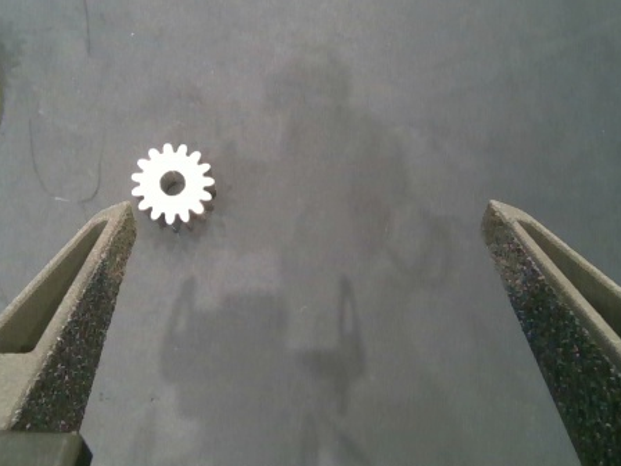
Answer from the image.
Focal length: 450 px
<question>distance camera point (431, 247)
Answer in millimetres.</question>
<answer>around 321 mm</answer>
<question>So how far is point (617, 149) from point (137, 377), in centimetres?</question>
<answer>around 37.8 cm</answer>
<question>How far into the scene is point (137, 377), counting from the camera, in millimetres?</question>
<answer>around 279 mm</answer>
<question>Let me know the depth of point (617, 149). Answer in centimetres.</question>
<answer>around 35.4 cm</answer>
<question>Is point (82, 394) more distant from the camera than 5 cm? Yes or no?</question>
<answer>yes</answer>
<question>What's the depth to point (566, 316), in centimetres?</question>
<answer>around 9.3 cm</answer>
